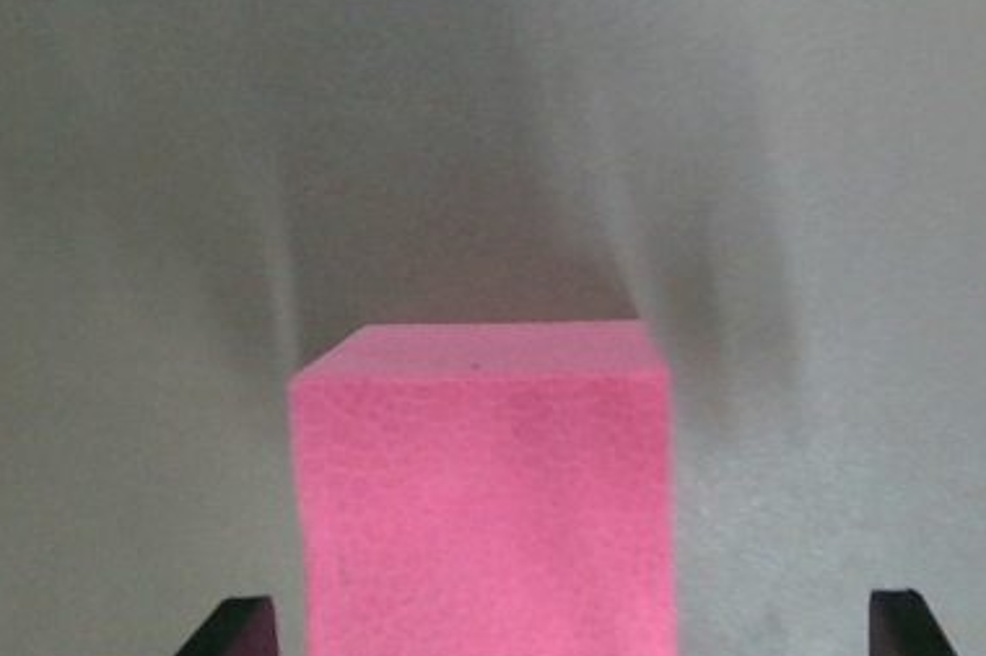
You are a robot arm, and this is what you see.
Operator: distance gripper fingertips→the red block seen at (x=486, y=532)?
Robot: approximately 0.8 inches
